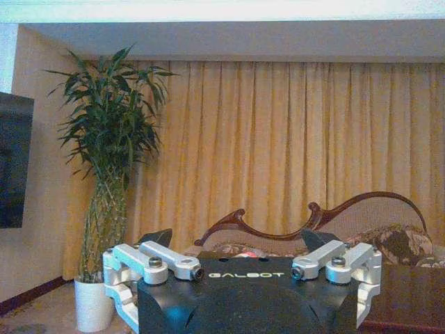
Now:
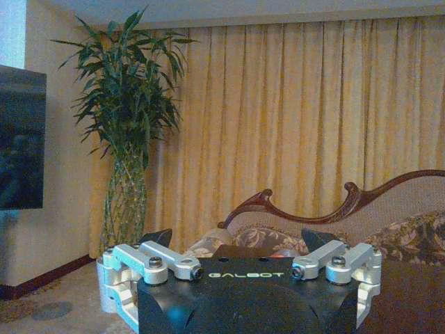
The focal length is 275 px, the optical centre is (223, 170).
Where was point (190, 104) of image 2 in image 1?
[170, 130]
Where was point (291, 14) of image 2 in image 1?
[261, 55]
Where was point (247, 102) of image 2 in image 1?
[223, 130]
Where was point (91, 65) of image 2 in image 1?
[79, 93]
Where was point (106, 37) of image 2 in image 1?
[92, 67]
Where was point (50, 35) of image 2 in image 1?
[39, 64]
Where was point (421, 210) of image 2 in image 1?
[371, 226]
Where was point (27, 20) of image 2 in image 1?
[18, 50]
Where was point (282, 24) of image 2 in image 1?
[253, 62]
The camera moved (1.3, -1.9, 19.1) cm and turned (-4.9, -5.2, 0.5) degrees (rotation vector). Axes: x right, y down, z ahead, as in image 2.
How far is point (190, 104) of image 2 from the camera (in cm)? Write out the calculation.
In image 1: (170, 130)
Lens distortion: small
Without the rotation = (170, 130) rotated by (4.9, 5.2, -0.5) degrees = (194, 107)
Shift in x = 194 − 190 = 4 px, too small to triangulate
Depth ≈ 259.3 cm
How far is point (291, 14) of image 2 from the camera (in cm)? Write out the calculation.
In image 1: (261, 55)
Lens distortion: small
Without the rotation = (261, 55) rotated by (4.9, 5.2, -0.5) degrees = (288, 23)
Shift in y = 23 − 14 = 9 px, too small to triangulate
Depth ≈ 223.1 cm
